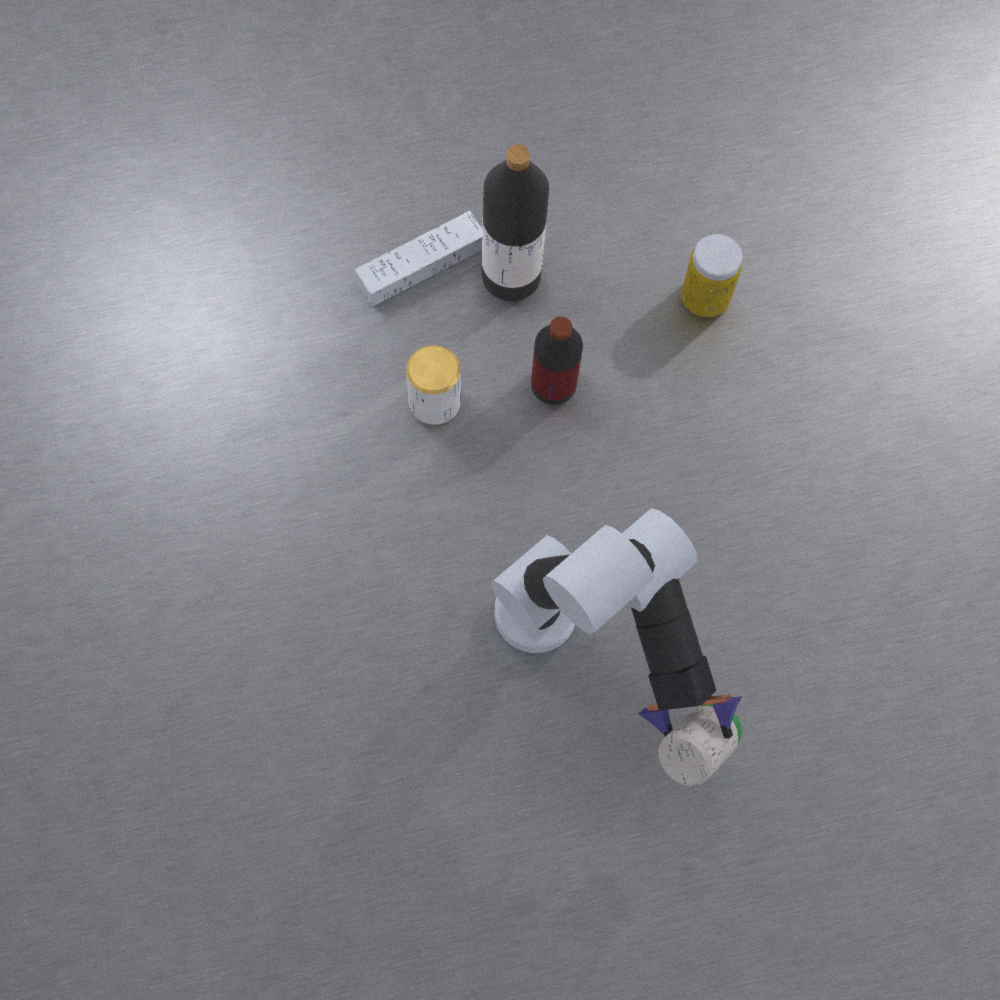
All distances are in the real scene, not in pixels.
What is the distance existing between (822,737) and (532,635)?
0.405 m

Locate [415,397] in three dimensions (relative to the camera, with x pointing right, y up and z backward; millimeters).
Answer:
(-116, 141, -2088)

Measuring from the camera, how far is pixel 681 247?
7.442 ft

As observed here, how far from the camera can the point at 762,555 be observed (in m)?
2.095

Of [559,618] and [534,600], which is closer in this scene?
[534,600]

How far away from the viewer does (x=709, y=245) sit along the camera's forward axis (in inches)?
83.88

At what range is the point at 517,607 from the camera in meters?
1.907

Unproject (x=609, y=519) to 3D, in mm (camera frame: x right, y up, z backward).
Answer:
(152, -27, -2110)

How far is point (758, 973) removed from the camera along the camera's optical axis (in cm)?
189.6

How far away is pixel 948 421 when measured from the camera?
217.5 centimetres

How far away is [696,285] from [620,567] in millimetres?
621

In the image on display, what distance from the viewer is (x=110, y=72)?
7.738ft

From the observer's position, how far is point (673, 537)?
175.9 centimetres

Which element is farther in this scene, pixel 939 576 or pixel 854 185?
pixel 854 185

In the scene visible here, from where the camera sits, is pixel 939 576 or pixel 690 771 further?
pixel 939 576

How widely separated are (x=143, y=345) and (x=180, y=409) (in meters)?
0.117

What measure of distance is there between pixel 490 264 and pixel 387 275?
0.154 metres
